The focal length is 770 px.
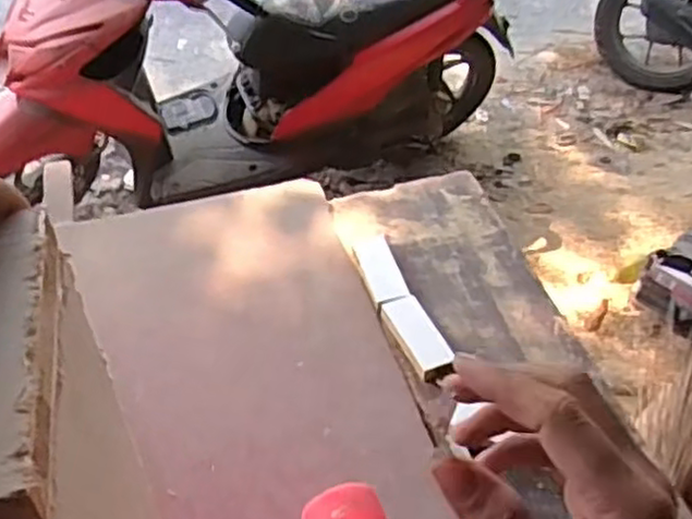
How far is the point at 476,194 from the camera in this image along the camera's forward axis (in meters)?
1.035

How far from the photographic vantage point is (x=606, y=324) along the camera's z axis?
2.098 meters

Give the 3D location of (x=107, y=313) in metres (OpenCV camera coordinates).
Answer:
(-0.262, 0.059, 0.827)

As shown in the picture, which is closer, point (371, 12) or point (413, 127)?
point (371, 12)

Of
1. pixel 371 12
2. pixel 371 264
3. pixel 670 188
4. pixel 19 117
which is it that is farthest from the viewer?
pixel 670 188

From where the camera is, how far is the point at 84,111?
1.777m

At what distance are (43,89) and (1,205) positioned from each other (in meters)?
1.665

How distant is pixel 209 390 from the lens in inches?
31.46

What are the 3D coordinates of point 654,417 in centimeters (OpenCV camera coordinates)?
(68.5, 35.1, 175.1)

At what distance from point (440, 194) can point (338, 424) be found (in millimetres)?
386

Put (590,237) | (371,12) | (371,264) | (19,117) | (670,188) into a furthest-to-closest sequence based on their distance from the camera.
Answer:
(670,188)
(590,237)
(371,12)
(19,117)
(371,264)

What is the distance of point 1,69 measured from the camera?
1783 mm

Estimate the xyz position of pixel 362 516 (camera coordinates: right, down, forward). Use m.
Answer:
(0.013, 0.210, 0.630)

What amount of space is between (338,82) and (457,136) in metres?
0.858

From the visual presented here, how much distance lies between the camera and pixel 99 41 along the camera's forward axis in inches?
65.55

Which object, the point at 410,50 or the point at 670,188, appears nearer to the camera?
the point at 410,50

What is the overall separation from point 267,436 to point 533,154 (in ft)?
7.518

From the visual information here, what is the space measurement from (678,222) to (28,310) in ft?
8.027

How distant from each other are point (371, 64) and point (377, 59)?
24 millimetres

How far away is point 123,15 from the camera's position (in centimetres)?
166.3

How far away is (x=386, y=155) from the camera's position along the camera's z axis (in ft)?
8.368

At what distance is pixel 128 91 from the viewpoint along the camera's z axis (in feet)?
6.013

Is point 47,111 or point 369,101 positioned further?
point 369,101
